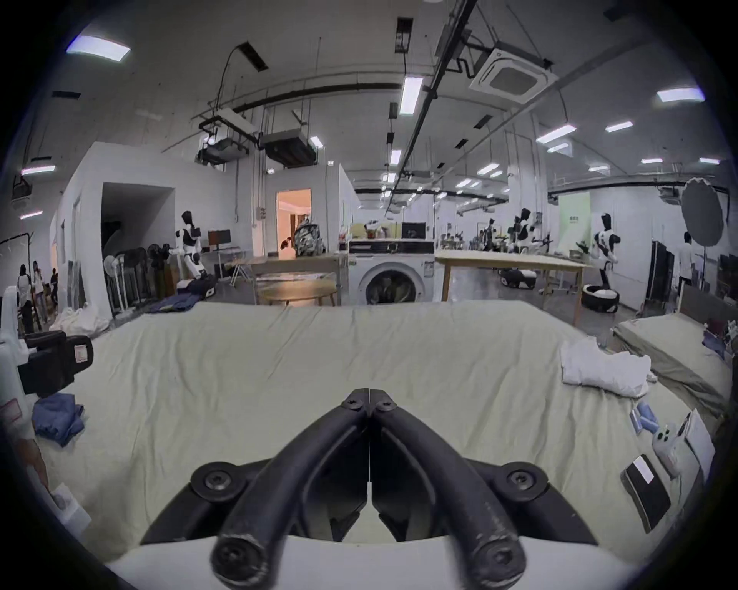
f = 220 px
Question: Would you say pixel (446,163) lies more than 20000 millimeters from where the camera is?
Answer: No.

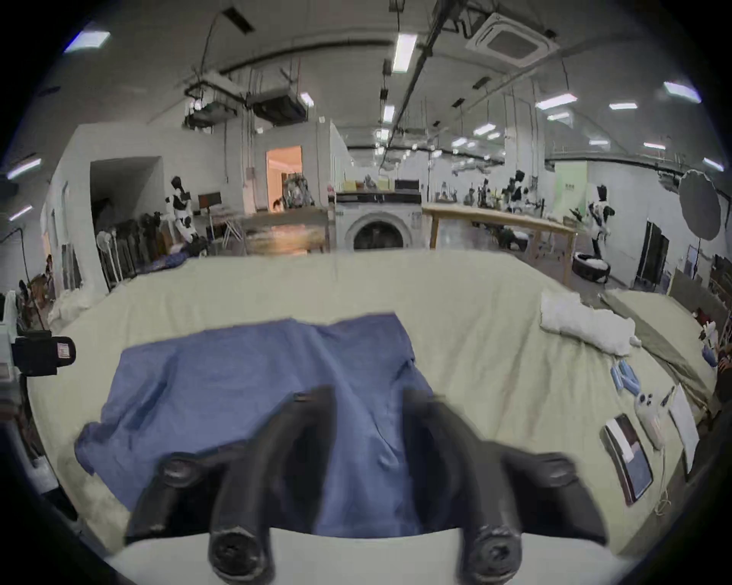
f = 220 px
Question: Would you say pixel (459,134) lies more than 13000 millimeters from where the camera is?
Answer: No.

